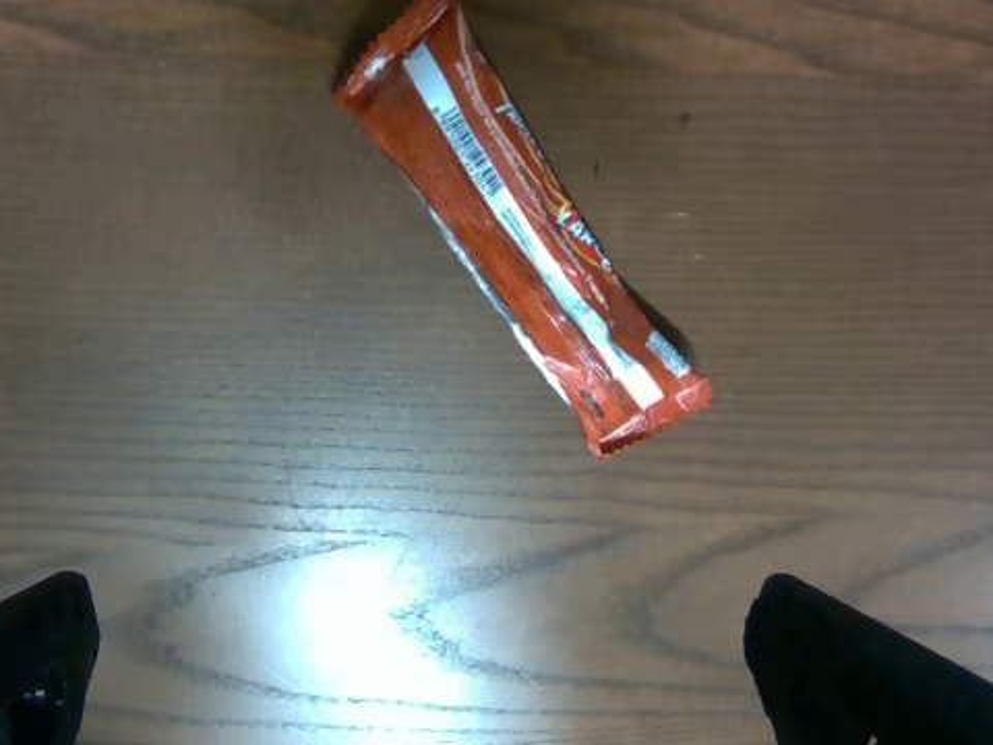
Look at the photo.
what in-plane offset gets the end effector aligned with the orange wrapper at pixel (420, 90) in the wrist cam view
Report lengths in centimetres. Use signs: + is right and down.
[0.1, -5.9]
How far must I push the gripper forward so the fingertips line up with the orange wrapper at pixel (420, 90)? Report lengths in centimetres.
17.8
